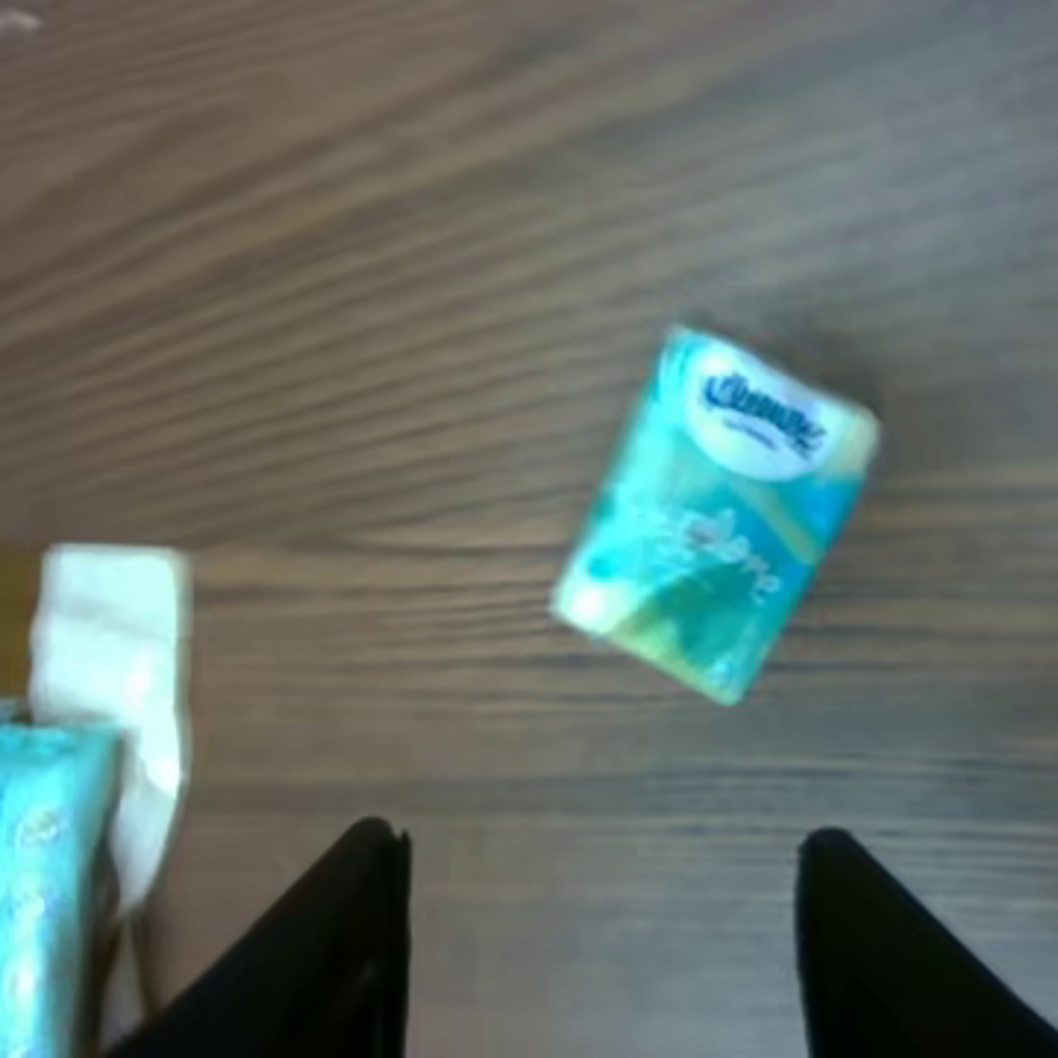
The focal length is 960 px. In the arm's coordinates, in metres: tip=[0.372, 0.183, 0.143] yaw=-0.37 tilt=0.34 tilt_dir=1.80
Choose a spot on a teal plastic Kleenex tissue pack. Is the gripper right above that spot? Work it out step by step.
Teal plastic Kleenex tissue pack: pixel (739, 468)
Going straight down, the gripper lands at: (736, 601)
Gap right in the image: about 0.000 m
Gap up in the image: about 0.029 m
Image right, in the arm's axes = (cos(yaw), sin(yaw)) = (cos(-0.37), sin(-0.37)) = (0.932, -0.362)
Image up, in the arm's axes = (-sin(yaw), cos(yaw)) = (0.362, 0.932)
Move = gap right * image right + gap up * image up = 0.000 * (0.932, -0.362) + 0.029 * (0.362, 0.932) = (0.010, 0.027) m
New position = tip + move = (0.372, 0.183) + (0.010, 0.027) = (0.382, 0.210) m
Length of the move = sqrt(0.010^2 + 0.027^2) = 0.029 m
Lined up (within 0.02 m)? 0.029 >= 0.02, so no
